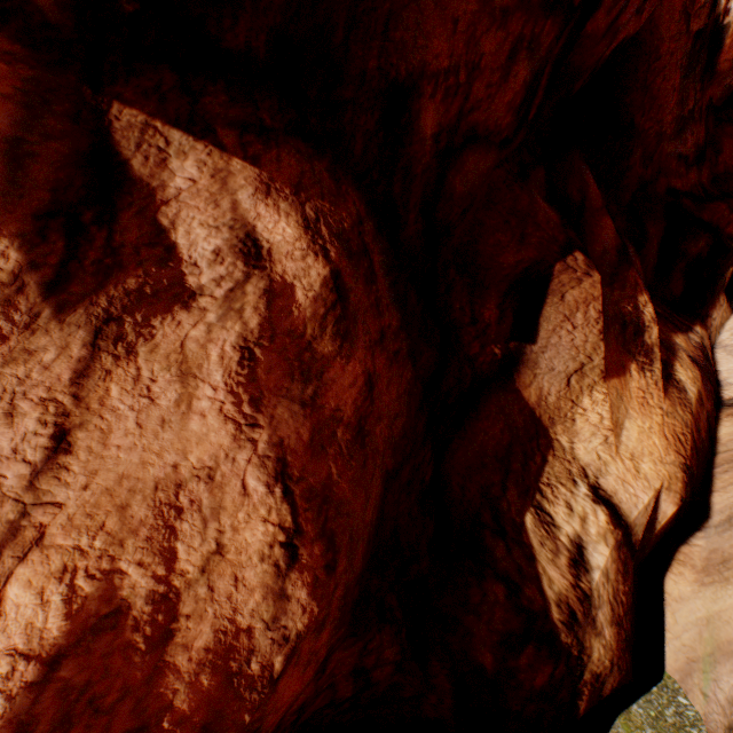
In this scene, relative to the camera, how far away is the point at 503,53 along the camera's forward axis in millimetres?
3588

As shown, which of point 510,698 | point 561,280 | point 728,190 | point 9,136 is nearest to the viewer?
point 9,136

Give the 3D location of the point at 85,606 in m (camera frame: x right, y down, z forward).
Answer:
(-1.18, 1.01, 1.54)

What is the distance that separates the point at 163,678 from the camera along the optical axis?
162 cm

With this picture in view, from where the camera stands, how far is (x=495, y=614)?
3.35m

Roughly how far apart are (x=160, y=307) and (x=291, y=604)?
1.73 m

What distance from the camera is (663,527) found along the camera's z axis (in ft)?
14.2

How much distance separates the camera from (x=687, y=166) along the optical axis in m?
7.82

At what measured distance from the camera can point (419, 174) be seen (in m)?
3.59

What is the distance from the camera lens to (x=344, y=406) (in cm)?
256

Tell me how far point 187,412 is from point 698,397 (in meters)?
6.21

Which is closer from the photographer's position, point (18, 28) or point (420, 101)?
point (18, 28)

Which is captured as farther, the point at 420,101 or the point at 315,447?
the point at 420,101

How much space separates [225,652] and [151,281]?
194 cm

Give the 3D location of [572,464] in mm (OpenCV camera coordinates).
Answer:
(2307, 1099, 4113)

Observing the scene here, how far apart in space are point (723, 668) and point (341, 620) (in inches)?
177

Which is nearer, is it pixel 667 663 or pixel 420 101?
pixel 420 101

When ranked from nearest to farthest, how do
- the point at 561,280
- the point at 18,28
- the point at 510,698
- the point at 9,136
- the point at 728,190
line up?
the point at 9,136
the point at 18,28
the point at 510,698
the point at 561,280
the point at 728,190

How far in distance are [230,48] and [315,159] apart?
0.91 meters

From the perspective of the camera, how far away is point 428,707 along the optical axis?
3.29m

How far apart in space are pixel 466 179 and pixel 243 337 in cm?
316

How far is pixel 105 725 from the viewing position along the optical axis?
59.2 inches

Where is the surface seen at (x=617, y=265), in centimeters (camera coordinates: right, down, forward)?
(344, -138, 501)
